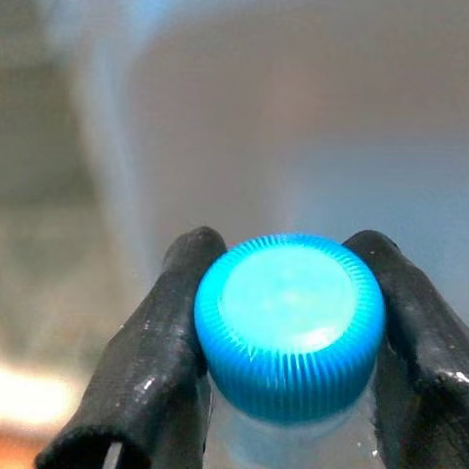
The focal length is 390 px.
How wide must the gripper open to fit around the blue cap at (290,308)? about 3.1 cm
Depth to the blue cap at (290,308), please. about 6.5 cm
